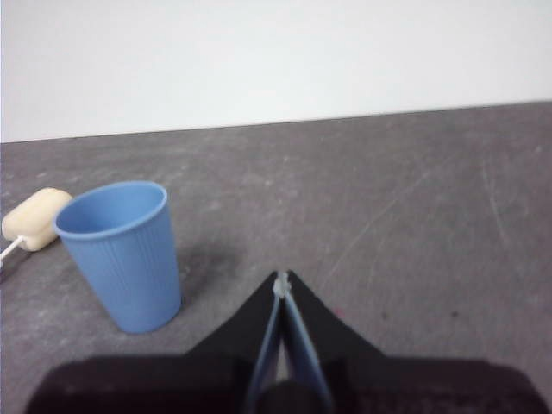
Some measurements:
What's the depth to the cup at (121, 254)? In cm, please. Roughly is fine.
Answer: 26 cm
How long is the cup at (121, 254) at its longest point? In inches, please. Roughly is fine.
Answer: 5 in
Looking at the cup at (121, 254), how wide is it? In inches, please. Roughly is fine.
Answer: 3 in
